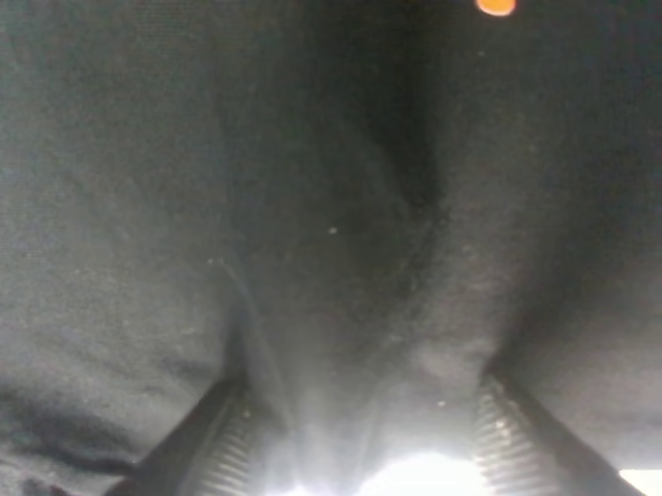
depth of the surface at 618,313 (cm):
11
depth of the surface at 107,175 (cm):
10
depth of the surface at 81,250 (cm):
11
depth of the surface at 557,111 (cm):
9
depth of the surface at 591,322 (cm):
11
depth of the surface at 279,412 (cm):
12
